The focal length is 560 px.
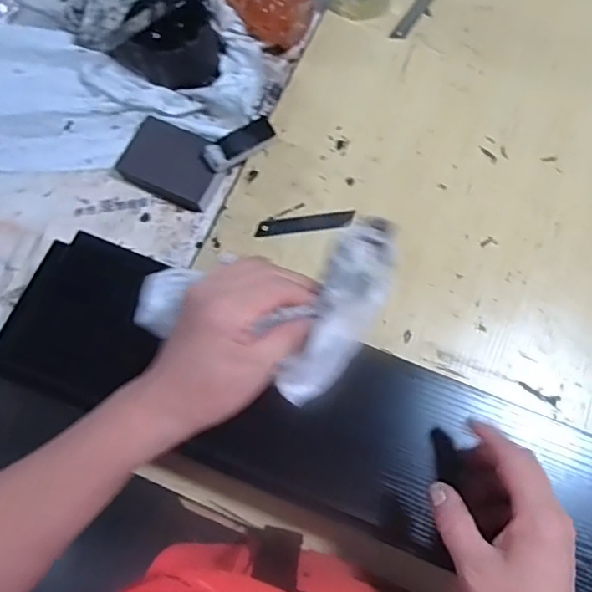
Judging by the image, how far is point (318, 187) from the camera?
57.6 cm

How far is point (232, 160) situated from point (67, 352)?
23.8 cm

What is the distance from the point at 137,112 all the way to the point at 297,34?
19.6 centimetres

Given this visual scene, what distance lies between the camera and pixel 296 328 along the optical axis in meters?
0.367

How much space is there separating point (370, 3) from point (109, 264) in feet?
1.330

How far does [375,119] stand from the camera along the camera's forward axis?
0.593 meters

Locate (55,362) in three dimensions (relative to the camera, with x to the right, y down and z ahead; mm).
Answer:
(-208, 56, 518)

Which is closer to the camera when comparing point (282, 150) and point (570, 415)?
point (570, 415)

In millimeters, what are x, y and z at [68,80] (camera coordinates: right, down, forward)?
(-255, -248, 655)

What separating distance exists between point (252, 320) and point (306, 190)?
25.9cm

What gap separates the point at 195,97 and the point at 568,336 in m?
0.453

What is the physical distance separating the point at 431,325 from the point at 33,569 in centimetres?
35.9

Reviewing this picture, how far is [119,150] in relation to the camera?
0.613 metres

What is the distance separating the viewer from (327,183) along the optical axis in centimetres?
57.7

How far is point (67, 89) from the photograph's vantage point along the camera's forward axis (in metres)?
0.657

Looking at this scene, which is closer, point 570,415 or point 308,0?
point 570,415

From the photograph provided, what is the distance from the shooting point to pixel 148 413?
0.342 m

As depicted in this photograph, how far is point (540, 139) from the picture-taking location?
573 mm

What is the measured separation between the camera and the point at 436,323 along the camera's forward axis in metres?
0.530

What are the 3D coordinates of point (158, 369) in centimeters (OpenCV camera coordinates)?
(-8.3, 4.4, 36.0)
